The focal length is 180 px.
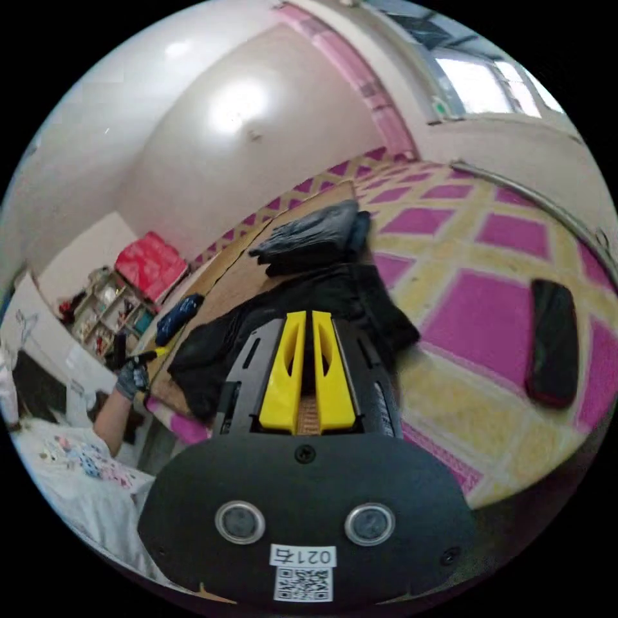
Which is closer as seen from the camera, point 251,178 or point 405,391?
point 405,391

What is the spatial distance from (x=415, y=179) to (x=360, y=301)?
3.179 ft

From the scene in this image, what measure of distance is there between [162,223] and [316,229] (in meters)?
3.44

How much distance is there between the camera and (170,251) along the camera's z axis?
261.9cm

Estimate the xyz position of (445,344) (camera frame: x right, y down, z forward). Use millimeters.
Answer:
(193, 43, 218)

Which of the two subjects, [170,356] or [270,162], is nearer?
[170,356]

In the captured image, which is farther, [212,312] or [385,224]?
[212,312]

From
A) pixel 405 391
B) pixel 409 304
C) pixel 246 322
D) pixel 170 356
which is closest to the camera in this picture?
pixel 405 391

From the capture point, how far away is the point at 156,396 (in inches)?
20.48

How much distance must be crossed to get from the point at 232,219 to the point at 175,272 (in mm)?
1488

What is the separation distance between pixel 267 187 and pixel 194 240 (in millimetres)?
1627

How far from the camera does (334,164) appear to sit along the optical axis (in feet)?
5.05

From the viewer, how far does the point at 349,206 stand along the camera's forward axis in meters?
0.55

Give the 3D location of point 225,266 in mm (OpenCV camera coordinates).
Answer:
(-724, -408, 1405)

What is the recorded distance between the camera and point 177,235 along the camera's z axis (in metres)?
2.49

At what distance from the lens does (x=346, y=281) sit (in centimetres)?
38.7

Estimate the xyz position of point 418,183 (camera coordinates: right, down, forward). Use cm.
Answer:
(54.0, -65.9, 68.2)

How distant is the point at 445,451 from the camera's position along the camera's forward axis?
0.13 m

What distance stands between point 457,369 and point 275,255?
0.56 m

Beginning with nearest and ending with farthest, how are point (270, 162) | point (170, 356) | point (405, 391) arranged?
1. point (405, 391)
2. point (170, 356)
3. point (270, 162)

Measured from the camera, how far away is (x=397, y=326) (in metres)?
0.25

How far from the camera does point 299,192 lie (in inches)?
70.95

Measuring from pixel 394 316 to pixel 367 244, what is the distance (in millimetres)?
323
